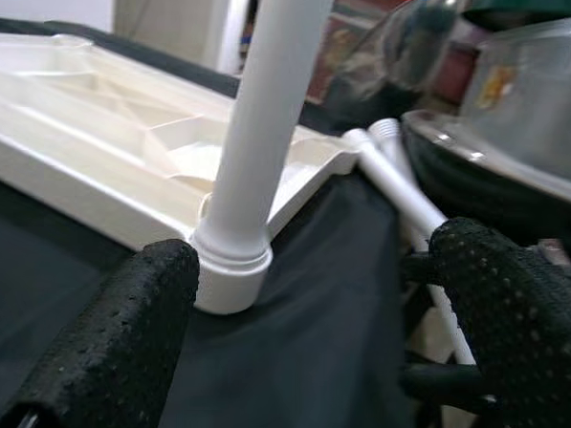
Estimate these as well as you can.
Input: Give me the range from the camera to the surface at (375, 353). Reply in plain English.
Output: Estimated at 25.8 cm.
Input: What distance separates the surface at (121, 344) from the camera? Reply in plain English.
Output: Around 6.2 cm.
Input: In three-dimensional space, how far apart are the surface at (13, 254) and the surface at (375, 353)? Reply in plain English.
Output: Straight line: 24.1 cm.
Input: Work out how far the surface at (252, 412) is from the camera's viewpoint. Reply in plain English.
Output: Its depth is about 19.0 cm.
Input: quick q: the surface at (62, 201) farther from cam than the surface at (13, 254)? (Y/N)
Output: Y.
Input: If you stretched a string from the surface at (62, 201) straight to the surface at (252, 412), how long would it be? Reply in plain English.
Output: Around 20.8 cm.
